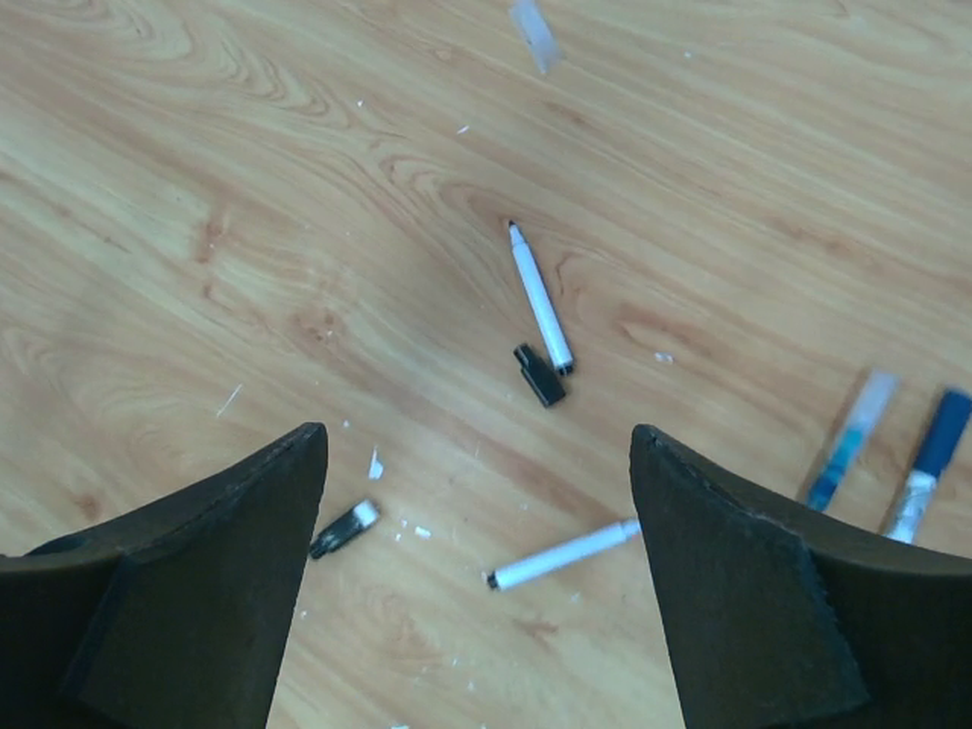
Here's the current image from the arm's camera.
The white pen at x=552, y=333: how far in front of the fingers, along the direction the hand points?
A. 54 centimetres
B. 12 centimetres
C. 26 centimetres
B
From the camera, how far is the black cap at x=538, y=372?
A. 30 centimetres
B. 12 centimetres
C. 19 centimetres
A
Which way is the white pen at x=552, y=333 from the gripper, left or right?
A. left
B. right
B
